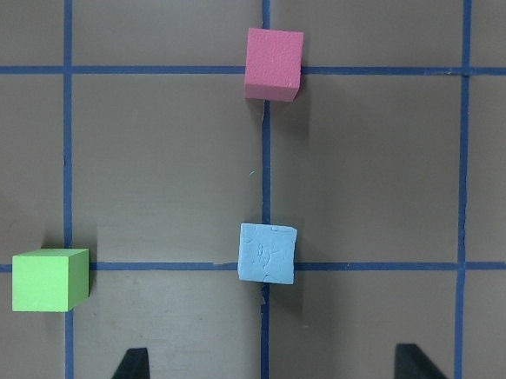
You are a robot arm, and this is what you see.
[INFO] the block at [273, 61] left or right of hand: Right
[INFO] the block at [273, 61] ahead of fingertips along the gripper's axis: 11.4 inches
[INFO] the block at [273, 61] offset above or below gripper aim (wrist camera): 7.2 inches up
